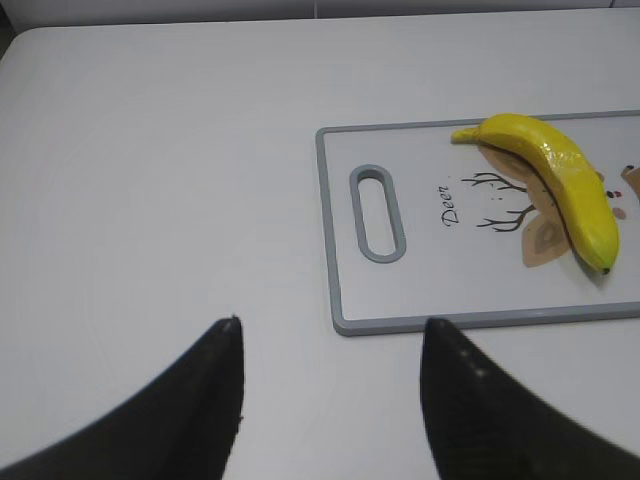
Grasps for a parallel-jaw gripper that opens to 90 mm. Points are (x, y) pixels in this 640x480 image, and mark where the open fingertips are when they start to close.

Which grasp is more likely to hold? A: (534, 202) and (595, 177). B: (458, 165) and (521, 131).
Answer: A

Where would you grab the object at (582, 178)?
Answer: [[541, 233], [607, 190]]

